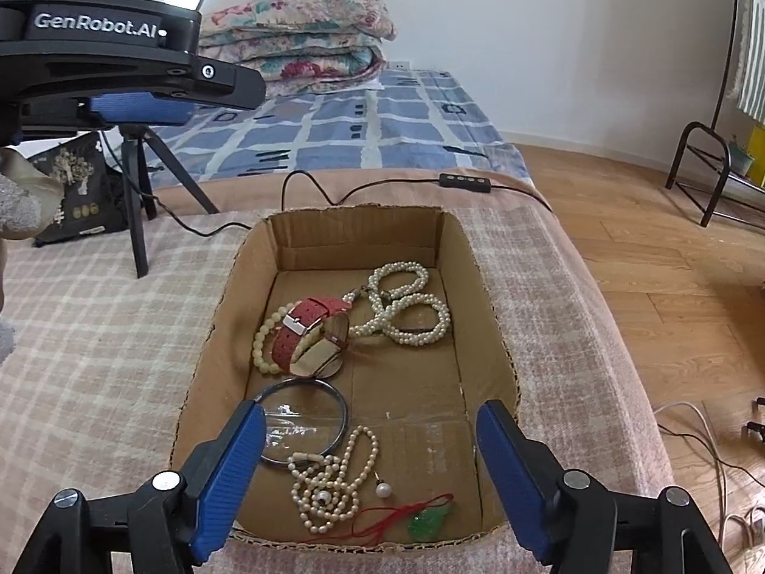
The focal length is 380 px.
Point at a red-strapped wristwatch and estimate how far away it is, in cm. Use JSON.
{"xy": [319, 311], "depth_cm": 23.3}
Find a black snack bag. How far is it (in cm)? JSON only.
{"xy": [93, 206], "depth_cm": 39.8}
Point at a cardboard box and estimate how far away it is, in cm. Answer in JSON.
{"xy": [421, 399], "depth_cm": 24.7}
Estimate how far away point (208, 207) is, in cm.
43.6
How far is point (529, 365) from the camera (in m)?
0.263
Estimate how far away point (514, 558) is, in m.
0.170
